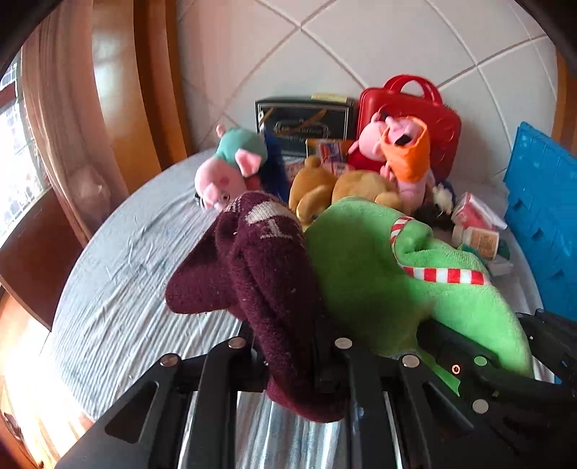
What's the distance between point (316, 183) and point (344, 163)?
(A) 109 millimeters
(B) 480 millimeters
(C) 229 millimeters
C
Is it the case that point (226, 413) lies farther from the camera than point (344, 163)?
(A) Yes
(B) No
B
Estimate the camera's range to point (276, 109).
(A) 58 millimeters
(B) 261 millimeters
(C) 553 millimeters
(D) 123 millimeters
C
What's the depth of point (232, 141) in this frame?
(A) 406 millimeters
(B) 223 millimeters
(C) 738 millimeters
A
Quick one: depth of point (296, 109)?
(A) 127 millimeters
(B) 540 millimeters
(C) 62 millimeters
(D) 262 millimeters
B
